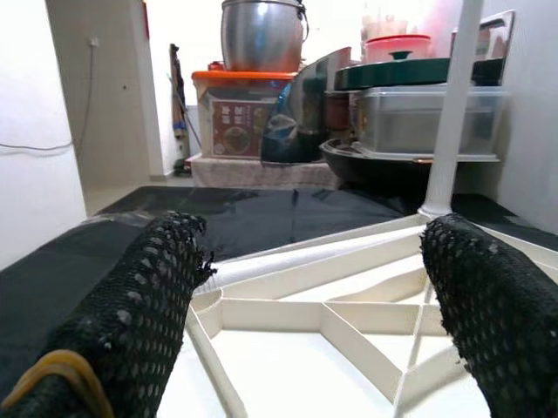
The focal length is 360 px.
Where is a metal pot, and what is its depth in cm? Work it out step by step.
Location: (260, 30)
Edge pixels: (221, 36), (302, 36)
Span in pixels = 302 − 221 = 81 px
Actual span ≈ 26.5 cm
Depth = focal length × actual span ÷ span in pixels = 360 × 26.5 ÷ 81 = 117.8 cm
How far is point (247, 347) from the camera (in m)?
0.303
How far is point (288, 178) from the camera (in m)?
1.147
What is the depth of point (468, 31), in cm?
47.4
